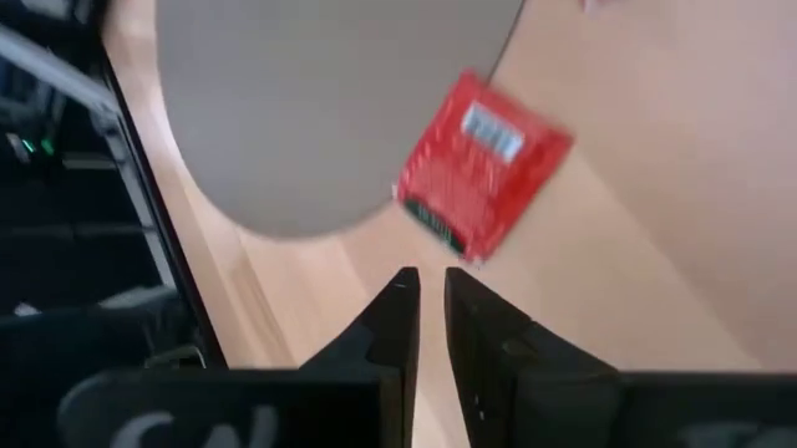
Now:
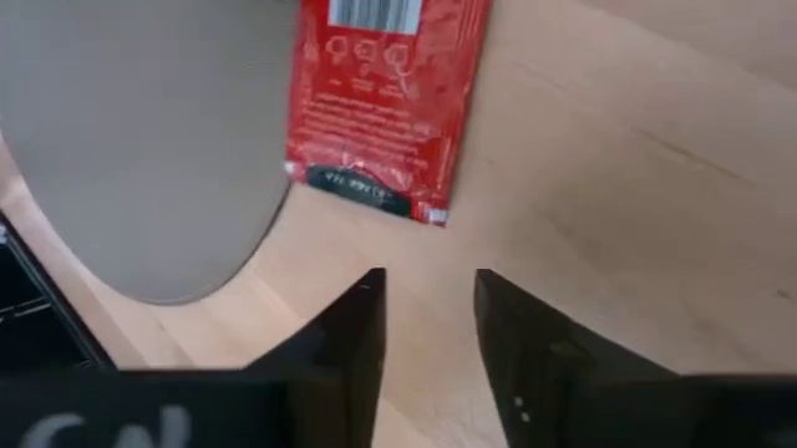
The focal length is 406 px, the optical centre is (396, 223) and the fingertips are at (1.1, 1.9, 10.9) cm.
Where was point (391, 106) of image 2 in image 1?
[478, 191]
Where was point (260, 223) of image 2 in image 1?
[357, 213]
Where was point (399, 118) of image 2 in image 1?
[479, 200]
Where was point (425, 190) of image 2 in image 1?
[477, 245]
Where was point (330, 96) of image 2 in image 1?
[442, 163]
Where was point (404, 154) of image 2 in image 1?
[473, 221]
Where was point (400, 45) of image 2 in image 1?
[497, 163]
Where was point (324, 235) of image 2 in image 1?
[400, 241]
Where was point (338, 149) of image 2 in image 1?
[433, 195]
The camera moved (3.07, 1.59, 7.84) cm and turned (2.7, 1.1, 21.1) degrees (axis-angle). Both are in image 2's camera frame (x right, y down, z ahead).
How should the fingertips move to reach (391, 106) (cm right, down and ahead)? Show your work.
Match in image 1: (478, 191)
Lens distortion: small
With the camera's turn undone = (478, 191) rotated by (-2.7, -1.1, -21.1) degrees = (456, 184)
Shift in y = 184 - 106 = 78 px
Pixels from centre = 184 - 223 = -39 px
Depth = (focal length * move down - pixels from centre * move ahead) / shift = (406 * 1.59 - (-39) * 7.84) / 78 = (645.54 - (-305.76)) / 78 = 951.3 / 78 = 12.2 cm
Right of the camera = (x - centre x) * depth / focal length = (391 - 396) * 12.2 / 406 = -0.2 cm
Down from the camera = (y - centre y) * depth / focal length = (106 - 223) * 12.2 / 406 = -3.5 cm
From the fingertips = (right, down, depth) - fingertips = (-0.2, -3.5, 12.2) - (1.1, 1.9, 10.9) = (-1.3, -5.4, 1.3) cm
Between the fingers? no
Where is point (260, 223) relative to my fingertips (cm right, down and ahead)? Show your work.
Match in image 1: (357, 213)
Lens distortion: small
With the camera's turn undone = (357, 213) rotated by (-2.7, -1.1, -21.1) degrees = (352, 248)
Shift in x = 352 - 260 = 92 px
Pixels from centre = 352 - 396 = -44 px
Depth = (focal length * move right - pixels from centre * move ahead) / shift = (406 * 3.07 - (-44) * 7.84) / 92 = (1246.42 - (-344.96)) / 92 = 1591.38 / 92 = 17.3 cm
Right of the camera = (x - centre x) * depth / focal length = (260 - 396) * 17.3 / 406 = -5.8 cm
Down from the camera = (y - centre y) * depth / focal length = (223 - 223) * 17.3 / 406 = 0.0 cm
From the fingertips = (right, down, depth) - fingertips = (-5.8, 0.0, 17.3) - (1.1, 1.9, 10.9) = (-6.9, -1.9, 6.4) cm
Between the fingers? no
